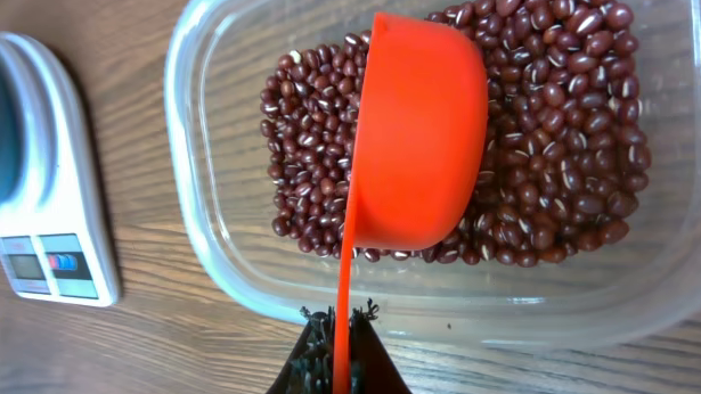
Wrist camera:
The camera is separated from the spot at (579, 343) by 0.15 m.
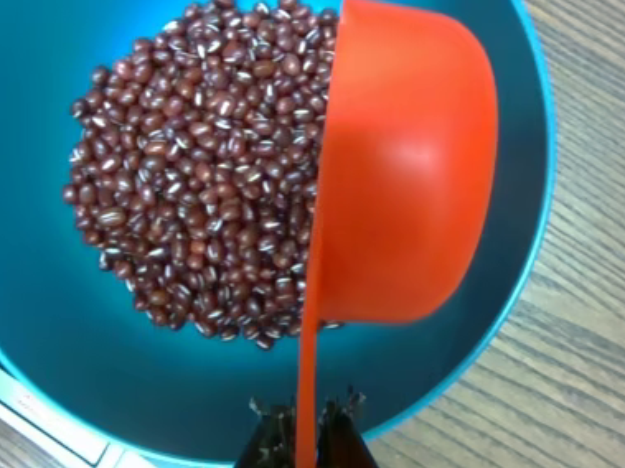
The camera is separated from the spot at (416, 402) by 0.13 m.
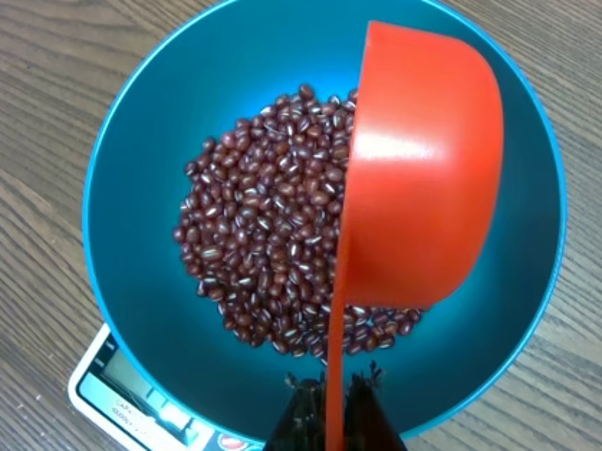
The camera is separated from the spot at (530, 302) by 0.15 m.
